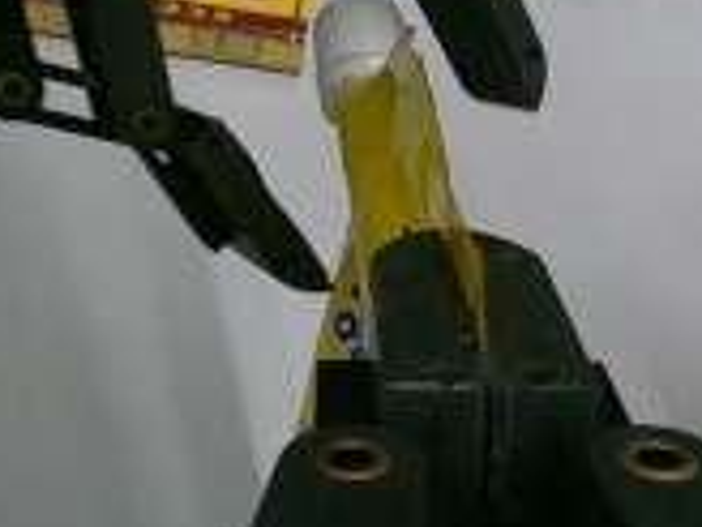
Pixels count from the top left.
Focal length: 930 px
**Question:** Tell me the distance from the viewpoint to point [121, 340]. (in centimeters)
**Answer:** 33.1

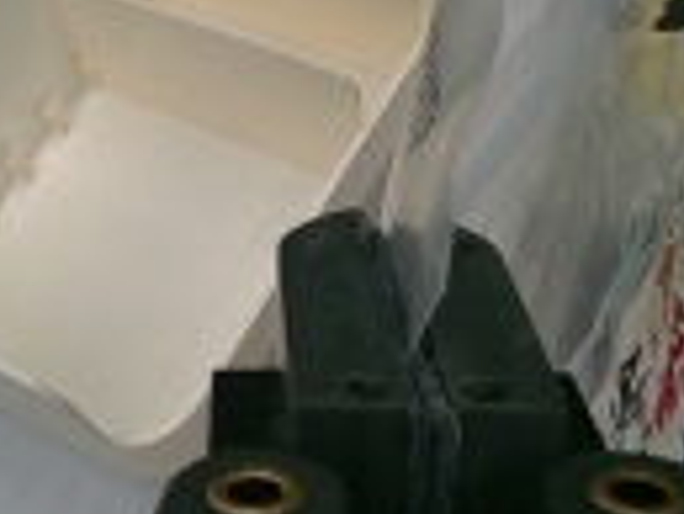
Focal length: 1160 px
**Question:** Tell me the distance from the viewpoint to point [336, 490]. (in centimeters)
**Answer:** 7.4

